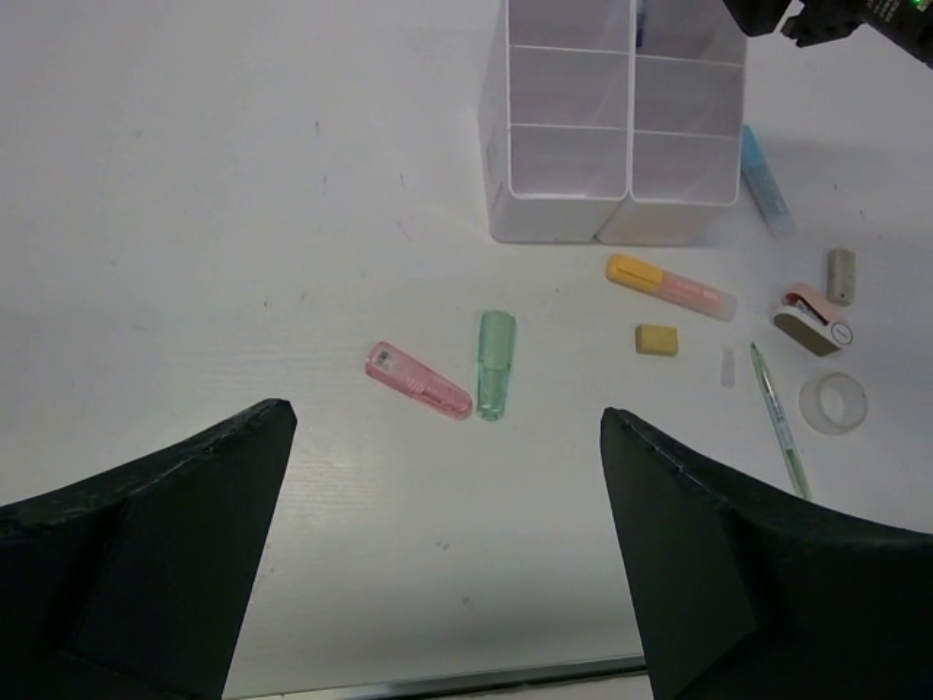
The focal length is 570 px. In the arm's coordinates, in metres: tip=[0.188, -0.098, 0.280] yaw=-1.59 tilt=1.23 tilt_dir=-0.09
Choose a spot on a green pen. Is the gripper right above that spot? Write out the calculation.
Green pen: pixel (497, 328)
Spot straight below the gripper: (382, 505)
Offset right in the picture ≈ 0.079 m
Offset up in the picture ≈ 0.134 m
Picture right, in the arm's axes = (cos(yaw), sin(yaw)) = (cos(-1.59), sin(-1.59)) = (-0.019, -1.000)
Picture up, in the arm's axes = (-sin(yaw), cos(yaw)) = (1.000, -0.019)
Move = offset right · picture right + offset up · picture up = 0.079 · (-0.019, -1.000) + 0.134 · (1.000, -0.019) = (0.132, -0.082) m
Goal = tip + move = (0.188, -0.098) + (0.132, -0.082) = (0.320, -0.180) m
Length of the move = √(0.132² + (-0.082)²) = 0.155 m
Lined up (within 0.02 m)? 0.155 ≥ 0.02, so no
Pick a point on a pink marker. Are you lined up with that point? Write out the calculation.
Pink marker: pixel (394, 368)
Spot straight below the gripper: (382, 505)
Offset right in the picture ≈ 0.002 m
Offset up in the picture ≈ 0.096 m
Picture right, in the arm's axes = (cos(yaw), sin(yaw)) = (cos(-1.59), sin(-1.59)) = (-0.019, -1.000)
Picture up, in the arm's axes = (-sin(yaw), cos(yaw)) = (1.000, -0.019)
Move = offset right · picture right + offset up · picture up = 0.002 · (-0.019, -1.000) + 0.096 · (1.000, -0.019) = (0.096, -0.004) m
Goal = tip + move = (0.188, -0.098) + (0.096, -0.004) = (0.284, -0.102) m
Length of the move = √(0.096² + (-0.004)²) = 0.096 m
Lined up (within 0.02 m)? 0.096 ≥ 0.02, so no
